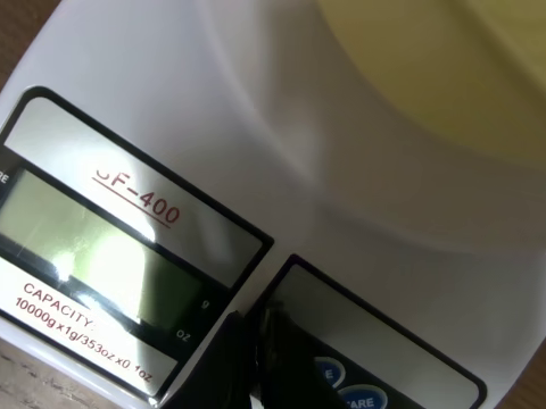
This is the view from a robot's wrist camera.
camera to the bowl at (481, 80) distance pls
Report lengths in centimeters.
8.7
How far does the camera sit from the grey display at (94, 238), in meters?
0.088
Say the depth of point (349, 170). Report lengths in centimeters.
8.3
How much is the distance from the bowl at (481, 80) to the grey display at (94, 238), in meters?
0.099
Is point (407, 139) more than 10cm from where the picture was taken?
nope
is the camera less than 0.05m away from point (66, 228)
nope
